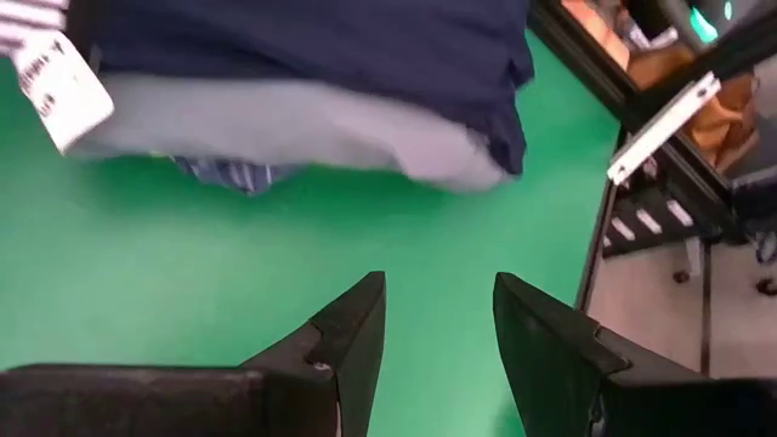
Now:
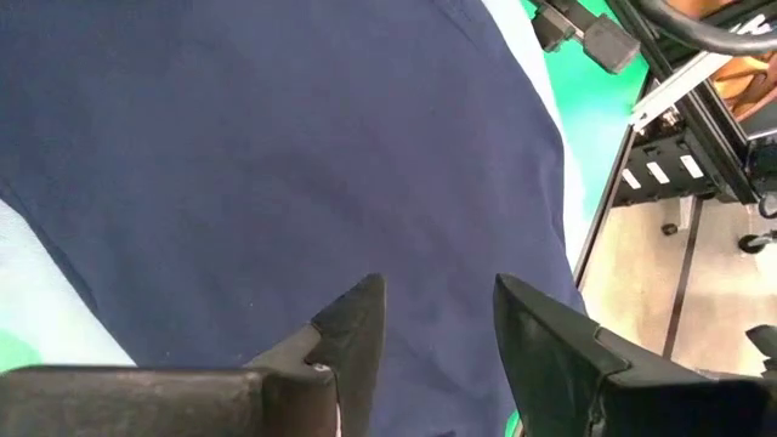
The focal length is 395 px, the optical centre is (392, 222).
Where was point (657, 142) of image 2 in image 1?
[642, 193]
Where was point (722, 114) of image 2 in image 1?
[700, 163]
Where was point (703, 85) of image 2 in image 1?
[676, 138]
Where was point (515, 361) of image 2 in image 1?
on the gripper
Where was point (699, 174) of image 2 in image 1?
[689, 221]
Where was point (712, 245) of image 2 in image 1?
[729, 291]
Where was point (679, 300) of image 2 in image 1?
[705, 350]
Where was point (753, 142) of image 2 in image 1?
[735, 187]
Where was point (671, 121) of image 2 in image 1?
[652, 172]
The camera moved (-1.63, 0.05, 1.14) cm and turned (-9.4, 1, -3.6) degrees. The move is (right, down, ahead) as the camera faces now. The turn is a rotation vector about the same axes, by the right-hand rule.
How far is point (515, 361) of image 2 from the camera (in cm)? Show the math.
Same point in image 1: it moves with the camera, so can't triangulate
Estimated depth: about 8.8 cm
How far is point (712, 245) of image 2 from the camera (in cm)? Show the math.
Same point in image 1: (729, 291)
Lens distortion: small
Without the rotation = (729, 291) rotated by (9.4, -1, 3.6) degrees = (708, 245)
Parallax in x = 708 - 712 = -4 px, too small to triangulate
Estimated depth: about 227.1 cm
